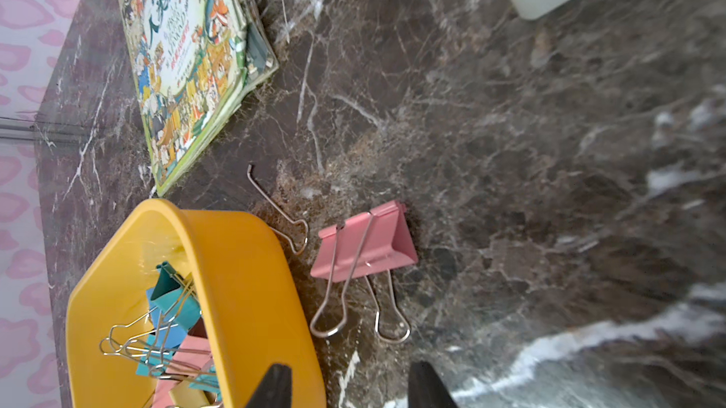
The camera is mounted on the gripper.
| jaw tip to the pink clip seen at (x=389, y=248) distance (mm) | 57 |
